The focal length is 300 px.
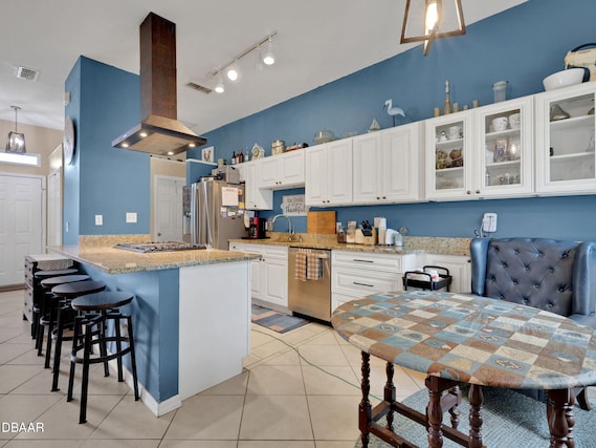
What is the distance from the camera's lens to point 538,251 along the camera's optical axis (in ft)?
6.89

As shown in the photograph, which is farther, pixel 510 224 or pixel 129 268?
pixel 510 224

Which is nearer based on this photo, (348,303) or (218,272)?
(348,303)

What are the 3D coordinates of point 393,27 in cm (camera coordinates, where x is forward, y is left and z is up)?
(292, -94, 192)

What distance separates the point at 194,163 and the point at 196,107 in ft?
3.16

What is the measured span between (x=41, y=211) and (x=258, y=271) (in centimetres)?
466

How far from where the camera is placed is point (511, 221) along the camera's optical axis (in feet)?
8.80

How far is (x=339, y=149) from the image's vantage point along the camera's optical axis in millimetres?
3583

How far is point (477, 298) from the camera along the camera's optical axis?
156 centimetres

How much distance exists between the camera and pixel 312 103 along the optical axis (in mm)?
4258

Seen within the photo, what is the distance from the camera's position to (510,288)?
2.16 meters

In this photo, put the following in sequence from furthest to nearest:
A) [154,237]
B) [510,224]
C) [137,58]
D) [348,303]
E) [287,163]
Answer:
1. [154,237]
2. [287,163]
3. [137,58]
4. [510,224]
5. [348,303]

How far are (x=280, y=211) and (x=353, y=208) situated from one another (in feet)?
4.32

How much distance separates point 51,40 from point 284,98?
2.76 meters

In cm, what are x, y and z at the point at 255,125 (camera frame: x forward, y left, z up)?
(510, 75, 170)

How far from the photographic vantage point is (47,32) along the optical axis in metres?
2.85

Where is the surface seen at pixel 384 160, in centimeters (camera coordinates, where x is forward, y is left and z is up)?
(320, -94, 69)

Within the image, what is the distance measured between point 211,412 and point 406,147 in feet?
9.26

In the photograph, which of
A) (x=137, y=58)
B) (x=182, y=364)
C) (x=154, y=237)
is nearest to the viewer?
(x=182, y=364)

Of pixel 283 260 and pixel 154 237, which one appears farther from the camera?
pixel 154 237

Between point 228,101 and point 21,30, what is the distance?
7.79ft

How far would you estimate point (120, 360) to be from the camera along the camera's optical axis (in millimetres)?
2182

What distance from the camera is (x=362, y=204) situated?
11.5 feet
